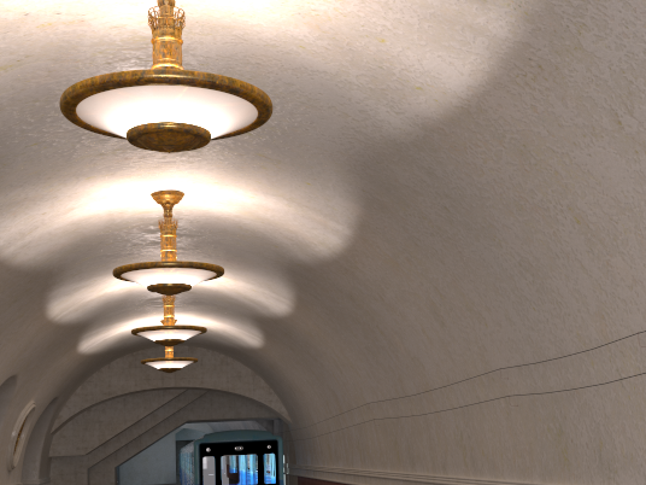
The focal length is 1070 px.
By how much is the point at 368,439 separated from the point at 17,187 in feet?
27.1

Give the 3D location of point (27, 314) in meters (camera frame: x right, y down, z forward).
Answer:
(-3.59, 0.88, 13.32)

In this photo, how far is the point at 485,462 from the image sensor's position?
9.82 meters

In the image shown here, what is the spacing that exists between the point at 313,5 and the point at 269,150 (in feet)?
9.11

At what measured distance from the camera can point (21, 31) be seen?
594cm

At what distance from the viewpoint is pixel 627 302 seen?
615cm

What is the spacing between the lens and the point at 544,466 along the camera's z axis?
27.0 feet

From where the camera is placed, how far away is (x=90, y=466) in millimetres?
24961

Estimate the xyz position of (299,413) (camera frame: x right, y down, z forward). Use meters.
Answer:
(-0.49, 3.56, 22.24)

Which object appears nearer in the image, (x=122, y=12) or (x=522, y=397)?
(x=122, y=12)

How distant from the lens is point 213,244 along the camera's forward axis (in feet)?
40.9

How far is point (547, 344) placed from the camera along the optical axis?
299 inches

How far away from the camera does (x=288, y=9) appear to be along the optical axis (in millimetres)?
5880

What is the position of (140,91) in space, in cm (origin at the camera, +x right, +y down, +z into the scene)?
(-81, -68, 492)

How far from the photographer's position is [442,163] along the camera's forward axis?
710 centimetres

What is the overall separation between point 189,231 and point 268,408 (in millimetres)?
13534

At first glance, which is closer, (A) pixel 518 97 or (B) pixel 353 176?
(A) pixel 518 97

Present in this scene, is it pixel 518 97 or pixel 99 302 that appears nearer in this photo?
pixel 518 97

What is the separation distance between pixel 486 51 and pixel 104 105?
192 centimetres

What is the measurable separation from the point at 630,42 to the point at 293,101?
3084mm

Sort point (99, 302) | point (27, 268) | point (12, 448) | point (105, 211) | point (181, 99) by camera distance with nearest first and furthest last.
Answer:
point (181, 99) → point (105, 211) → point (27, 268) → point (99, 302) → point (12, 448)

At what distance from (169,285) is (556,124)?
5.02 meters

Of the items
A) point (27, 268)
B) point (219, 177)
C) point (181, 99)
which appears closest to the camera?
point (181, 99)
